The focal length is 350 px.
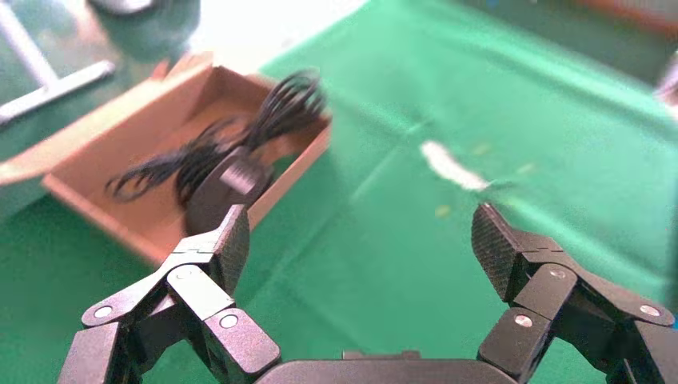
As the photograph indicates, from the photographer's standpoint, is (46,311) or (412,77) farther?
(412,77)

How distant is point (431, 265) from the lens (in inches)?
14.33

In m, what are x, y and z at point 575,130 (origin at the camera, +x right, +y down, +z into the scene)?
(0.345, -0.097, 0.506)

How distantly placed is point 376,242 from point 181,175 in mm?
222

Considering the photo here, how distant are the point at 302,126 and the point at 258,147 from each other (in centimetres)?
5.8

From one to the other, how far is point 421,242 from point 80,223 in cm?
35.6

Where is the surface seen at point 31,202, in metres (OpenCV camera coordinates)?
(-0.322, 0.007, 0.360)

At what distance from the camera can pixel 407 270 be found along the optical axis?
1.175ft

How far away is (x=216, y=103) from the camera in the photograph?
46.4cm

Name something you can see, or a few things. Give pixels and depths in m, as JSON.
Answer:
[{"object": "shallow brown cardboard box", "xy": [103, 153], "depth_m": 0.368}]

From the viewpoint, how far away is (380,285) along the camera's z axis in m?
0.35

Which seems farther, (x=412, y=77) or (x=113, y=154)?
(x=412, y=77)

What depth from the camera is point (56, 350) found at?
288mm

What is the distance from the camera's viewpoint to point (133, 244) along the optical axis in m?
0.30

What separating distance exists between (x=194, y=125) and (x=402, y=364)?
43.5cm

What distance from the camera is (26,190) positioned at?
367mm

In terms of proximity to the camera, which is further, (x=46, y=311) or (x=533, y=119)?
(x=533, y=119)

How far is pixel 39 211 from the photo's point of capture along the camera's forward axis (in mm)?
356
